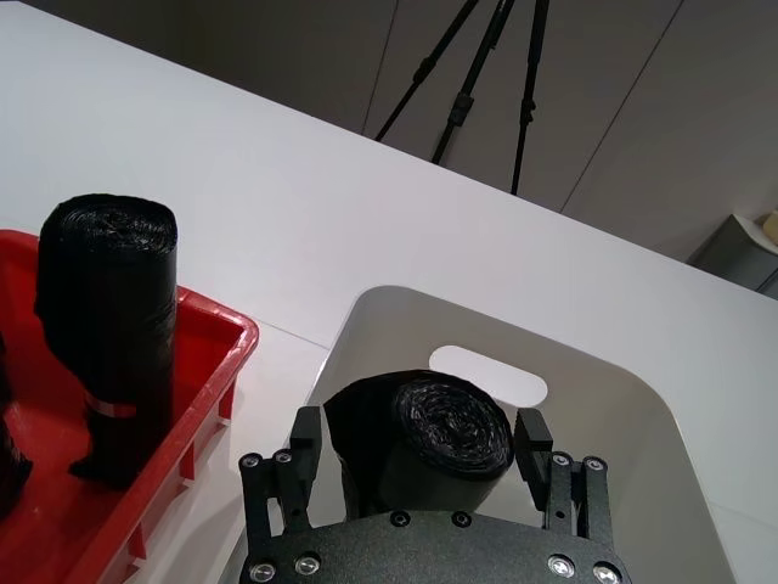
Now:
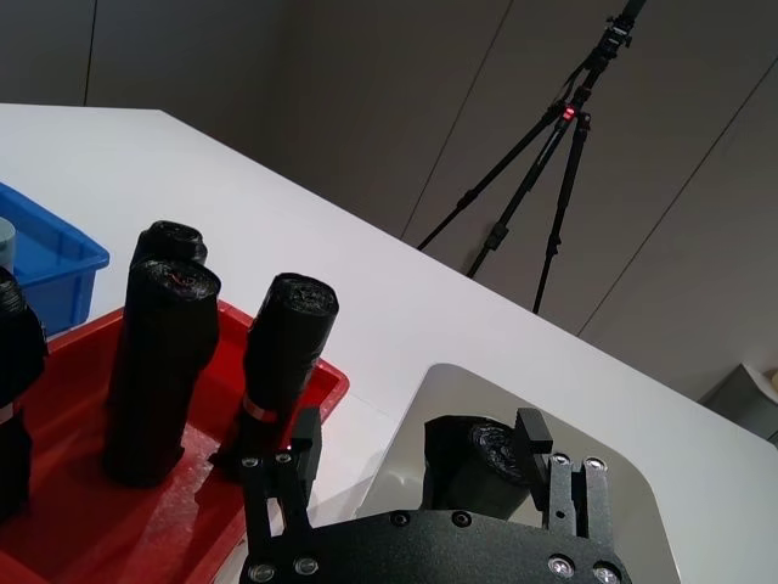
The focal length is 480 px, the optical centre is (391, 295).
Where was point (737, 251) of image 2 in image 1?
[728, 91]
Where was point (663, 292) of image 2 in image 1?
[649, 149]
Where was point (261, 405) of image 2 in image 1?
[107, 399]
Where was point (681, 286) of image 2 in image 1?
[668, 140]
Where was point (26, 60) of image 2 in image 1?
out of view
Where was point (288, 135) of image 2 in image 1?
[219, 27]
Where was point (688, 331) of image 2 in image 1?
[677, 187]
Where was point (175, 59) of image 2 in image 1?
out of view
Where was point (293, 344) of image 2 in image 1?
[111, 312]
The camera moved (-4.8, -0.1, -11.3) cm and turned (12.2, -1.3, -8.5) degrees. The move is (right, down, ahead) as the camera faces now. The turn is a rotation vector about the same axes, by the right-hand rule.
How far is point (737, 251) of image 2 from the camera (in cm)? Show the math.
In image 1: (728, 91)
Lens distortion: small
Corrected for the turn = (728, 91) rotated by (-12.2, 1.3, 8.5) degrees = (744, 250)
Disparity in x = 744 − 737 = 7 px, too small to triangulate
Depth ≈ 239.3 cm
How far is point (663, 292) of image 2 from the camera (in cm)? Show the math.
In image 1: (649, 149)
Lens distortion: small
Corrected for the turn = (649, 149) rotated by (-12.2, 1.3, 8.5) degrees = (666, 293)
Disparity in x = 666 − 663 = 3 px, too small to triangulate
Depth ≈ 257.6 cm
